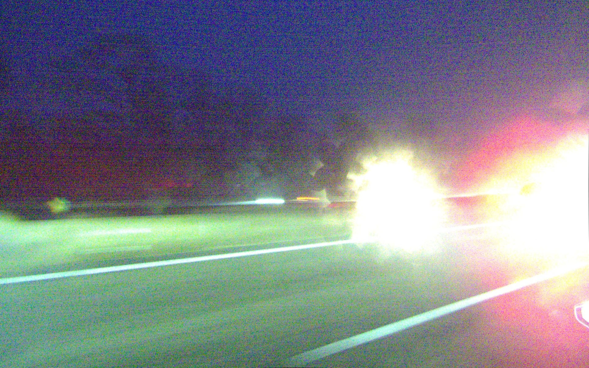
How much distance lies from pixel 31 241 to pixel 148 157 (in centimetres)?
3488

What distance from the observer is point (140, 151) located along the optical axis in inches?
1936

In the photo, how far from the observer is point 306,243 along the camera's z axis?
746cm

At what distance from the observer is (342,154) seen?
67.1 meters

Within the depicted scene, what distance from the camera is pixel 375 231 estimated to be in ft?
29.3

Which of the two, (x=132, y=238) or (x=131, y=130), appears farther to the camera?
(x=131, y=130)

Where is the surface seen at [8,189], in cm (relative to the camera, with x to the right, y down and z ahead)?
(-2893, 38, 3033)

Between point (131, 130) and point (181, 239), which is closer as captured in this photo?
point (181, 239)

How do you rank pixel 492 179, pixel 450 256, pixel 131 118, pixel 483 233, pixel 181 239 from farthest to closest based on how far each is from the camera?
1. pixel 131 118
2. pixel 483 233
3. pixel 492 179
4. pixel 181 239
5. pixel 450 256

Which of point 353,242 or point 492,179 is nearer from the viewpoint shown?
point 353,242

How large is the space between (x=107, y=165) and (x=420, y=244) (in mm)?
36043

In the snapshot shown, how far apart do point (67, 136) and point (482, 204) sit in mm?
46210

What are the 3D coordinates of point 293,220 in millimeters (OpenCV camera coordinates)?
(-96, 908, 8329)

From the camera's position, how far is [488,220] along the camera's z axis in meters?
9.41

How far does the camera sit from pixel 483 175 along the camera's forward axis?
9.59 metres

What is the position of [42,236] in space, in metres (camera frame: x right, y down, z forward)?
(-4.66, 0.88, 5.53)

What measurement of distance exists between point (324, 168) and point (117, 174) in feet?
152

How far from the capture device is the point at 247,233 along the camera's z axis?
7.46m

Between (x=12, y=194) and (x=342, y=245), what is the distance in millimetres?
44950

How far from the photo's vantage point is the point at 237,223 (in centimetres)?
749

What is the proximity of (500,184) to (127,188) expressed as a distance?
3598 centimetres

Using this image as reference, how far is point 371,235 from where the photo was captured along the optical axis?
8.49 m

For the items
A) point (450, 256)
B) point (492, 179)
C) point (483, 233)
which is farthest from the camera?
point (483, 233)
